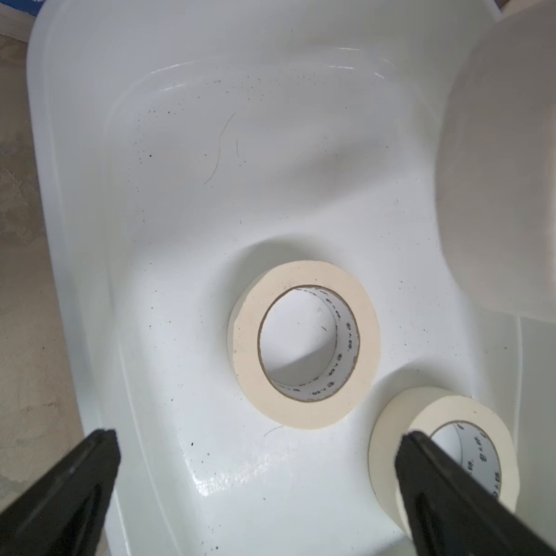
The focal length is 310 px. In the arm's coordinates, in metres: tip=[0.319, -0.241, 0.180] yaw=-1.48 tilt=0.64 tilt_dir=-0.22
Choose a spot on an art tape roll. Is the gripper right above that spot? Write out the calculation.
Art tape roll: at (313, 404)
Spot straight below the gripper: (221, 366)
Error right in the image: about 0.062 m
Error up in the image: about -0.022 m
Image right, in the arm's axes = (cos(yaw), sin(yaw)) = (cos(-1.48), sin(-1.48)) = (0.091, -0.996)
Image up, in the arm's axes = (-sin(yaw), cos(yaw)) = (0.996, 0.091)
Move = error right * image right + error up * image up = 0.062 * (0.091, -0.996) + (-0.022) * (0.996, 0.091) = (-0.016, -0.064) m
Target = tip + move = (0.319, -0.241) + (-0.016, -0.064) = (0.303, -0.305) m
Distance to move = sqrt((-0.016)^2 + (-0.064)^2) = 0.066 m
Lined up (within 0.02 m)? 0.066 >= 0.02, so no
